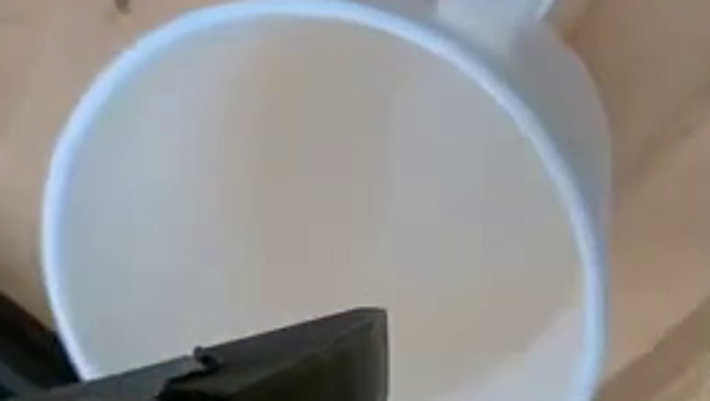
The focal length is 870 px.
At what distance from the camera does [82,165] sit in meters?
0.124

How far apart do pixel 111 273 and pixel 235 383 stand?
0.062m

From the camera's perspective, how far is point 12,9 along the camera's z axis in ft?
0.728

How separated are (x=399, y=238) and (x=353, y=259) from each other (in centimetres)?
1.2

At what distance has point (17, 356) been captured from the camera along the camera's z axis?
0.767ft

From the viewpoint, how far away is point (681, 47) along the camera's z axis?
18.2 centimetres

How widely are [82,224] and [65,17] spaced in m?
0.107

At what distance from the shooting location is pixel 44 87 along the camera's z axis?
8.90 inches

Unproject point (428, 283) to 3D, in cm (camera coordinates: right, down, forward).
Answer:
(1.7, 1.9, 20.0)

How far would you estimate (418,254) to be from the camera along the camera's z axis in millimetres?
200

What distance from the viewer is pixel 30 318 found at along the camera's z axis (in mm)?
244

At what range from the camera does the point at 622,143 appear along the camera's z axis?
0.192 meters

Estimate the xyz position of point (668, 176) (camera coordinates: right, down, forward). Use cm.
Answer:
(7.1, -0.5, 19.1)

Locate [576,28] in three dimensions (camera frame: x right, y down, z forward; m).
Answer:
(0.049, -0.038, 0.187)

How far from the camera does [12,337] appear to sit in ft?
0.779
